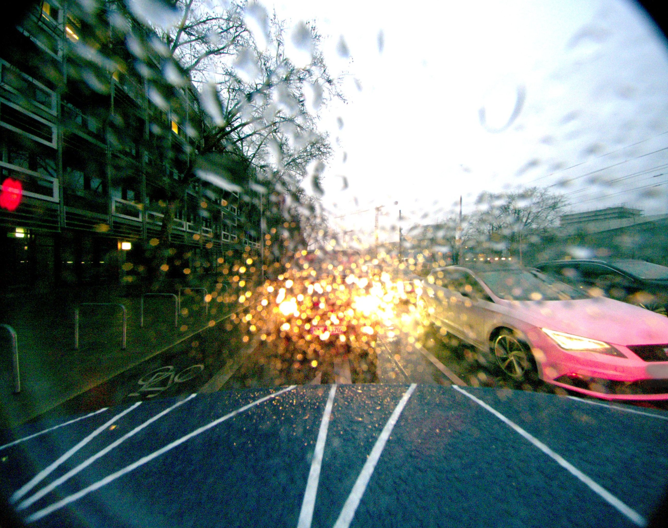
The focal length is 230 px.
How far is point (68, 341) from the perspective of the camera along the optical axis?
5.18m

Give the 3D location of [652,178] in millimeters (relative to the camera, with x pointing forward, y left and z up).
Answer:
(14348, -19416, 5396)

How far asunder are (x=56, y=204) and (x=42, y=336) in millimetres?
9232

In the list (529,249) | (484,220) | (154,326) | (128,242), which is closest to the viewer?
(154,326)

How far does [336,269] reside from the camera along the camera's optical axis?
17.9 feet

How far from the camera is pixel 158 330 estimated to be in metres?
6.04

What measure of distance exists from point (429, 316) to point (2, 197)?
52.2 ft

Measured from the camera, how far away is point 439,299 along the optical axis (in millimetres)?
4752

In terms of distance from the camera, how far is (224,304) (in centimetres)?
1012

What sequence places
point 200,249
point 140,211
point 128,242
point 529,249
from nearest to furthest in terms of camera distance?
point 140,211
point 128,242
point 200,249
point 529,249

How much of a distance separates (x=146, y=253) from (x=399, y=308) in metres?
24.0

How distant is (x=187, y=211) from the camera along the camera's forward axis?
23446 millimetres

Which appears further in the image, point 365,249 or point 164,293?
point 365,249

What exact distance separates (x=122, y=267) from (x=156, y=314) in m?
11.9

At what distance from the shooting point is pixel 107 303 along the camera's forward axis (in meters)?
9.71

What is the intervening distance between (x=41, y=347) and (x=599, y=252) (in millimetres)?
56775

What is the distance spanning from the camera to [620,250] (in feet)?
111

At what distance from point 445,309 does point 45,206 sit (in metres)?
16.6

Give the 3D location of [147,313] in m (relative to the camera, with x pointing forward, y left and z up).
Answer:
(8.08, 6.47, -1.62)

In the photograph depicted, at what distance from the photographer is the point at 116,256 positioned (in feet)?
51.8

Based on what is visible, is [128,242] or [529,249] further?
[529,249]

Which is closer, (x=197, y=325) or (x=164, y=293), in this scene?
(x=197, y=325)

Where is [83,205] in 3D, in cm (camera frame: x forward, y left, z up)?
(1311, 1408, 342)
